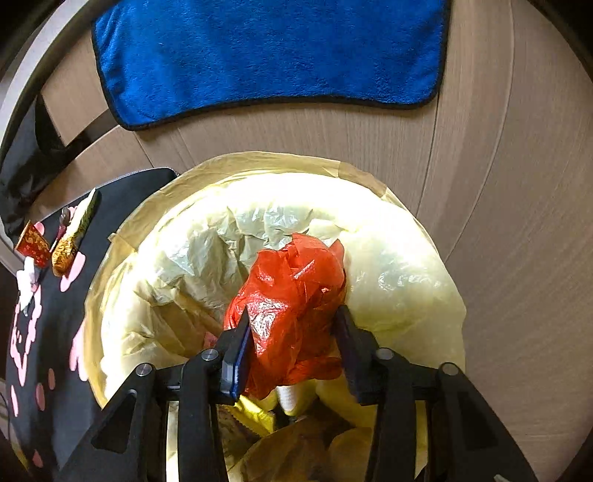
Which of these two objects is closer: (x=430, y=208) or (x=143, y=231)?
(x=143, y=231)

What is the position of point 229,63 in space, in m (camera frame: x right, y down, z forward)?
(-0.062, -0.176, 0.153)

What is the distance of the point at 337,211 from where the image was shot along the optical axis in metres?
0.140

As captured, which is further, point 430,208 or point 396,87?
point 430,208

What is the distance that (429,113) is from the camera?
18.6cm

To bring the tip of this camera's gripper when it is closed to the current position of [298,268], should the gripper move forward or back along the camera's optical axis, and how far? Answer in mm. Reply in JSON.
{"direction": "back", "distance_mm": 27}

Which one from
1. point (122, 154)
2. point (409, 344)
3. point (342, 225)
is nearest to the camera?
point (409, 344)

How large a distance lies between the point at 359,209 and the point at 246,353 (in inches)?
4.07

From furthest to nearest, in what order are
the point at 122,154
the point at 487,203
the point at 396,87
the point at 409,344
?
the point at 122,154
the point at 487,203
the point at 396,87
the point at 409,344

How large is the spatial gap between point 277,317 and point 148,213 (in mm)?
139

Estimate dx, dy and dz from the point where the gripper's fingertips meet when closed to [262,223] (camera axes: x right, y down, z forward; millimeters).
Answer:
(-23, -56, 27)

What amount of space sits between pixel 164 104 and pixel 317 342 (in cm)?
26.4

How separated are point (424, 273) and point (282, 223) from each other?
0.095 metres

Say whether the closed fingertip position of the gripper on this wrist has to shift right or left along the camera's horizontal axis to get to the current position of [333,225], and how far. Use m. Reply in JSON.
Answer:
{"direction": "right", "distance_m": 0.023}

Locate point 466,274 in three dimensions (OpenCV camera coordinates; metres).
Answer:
(0.244, 0.033, 0.256)

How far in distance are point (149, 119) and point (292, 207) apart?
209mm

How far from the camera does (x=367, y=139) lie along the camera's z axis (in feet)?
0.739

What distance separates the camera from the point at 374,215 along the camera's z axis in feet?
0.430

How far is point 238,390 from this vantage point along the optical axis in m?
0.064

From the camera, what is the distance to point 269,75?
0.549 feet

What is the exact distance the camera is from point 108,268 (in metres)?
0.131

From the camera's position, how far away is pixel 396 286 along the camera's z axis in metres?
0.107

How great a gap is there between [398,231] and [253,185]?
0.342 feet

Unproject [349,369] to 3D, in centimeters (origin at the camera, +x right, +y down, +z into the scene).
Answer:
(2.0, 4.3, 7.4)

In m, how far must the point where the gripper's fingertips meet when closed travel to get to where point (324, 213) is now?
0.065

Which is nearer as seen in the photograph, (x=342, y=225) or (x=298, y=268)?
(x=298, y=268)

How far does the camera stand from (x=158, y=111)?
183 mm
